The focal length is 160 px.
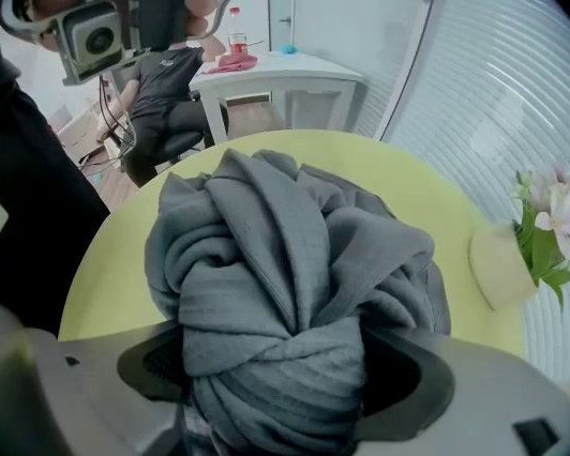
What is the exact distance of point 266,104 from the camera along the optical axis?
1.67m

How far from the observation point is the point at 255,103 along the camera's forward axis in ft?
5.63

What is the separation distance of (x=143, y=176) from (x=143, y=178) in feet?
0.04

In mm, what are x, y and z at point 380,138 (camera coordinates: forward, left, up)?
(525, -357, 336)

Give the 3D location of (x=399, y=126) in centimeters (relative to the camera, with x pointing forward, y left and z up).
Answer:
(44.9, -38.9, 34.8)

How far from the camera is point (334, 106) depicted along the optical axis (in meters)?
0.59

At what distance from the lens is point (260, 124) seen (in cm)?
140.1

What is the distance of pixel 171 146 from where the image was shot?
0.69 m

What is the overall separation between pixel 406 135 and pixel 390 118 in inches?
3.23

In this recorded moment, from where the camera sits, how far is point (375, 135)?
0.54 meters

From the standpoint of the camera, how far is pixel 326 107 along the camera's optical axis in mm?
622

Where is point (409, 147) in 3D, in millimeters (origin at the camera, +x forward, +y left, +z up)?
(437, -408, 270)

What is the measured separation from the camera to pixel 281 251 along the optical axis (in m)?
0.09

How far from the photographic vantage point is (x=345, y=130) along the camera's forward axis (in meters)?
0.69
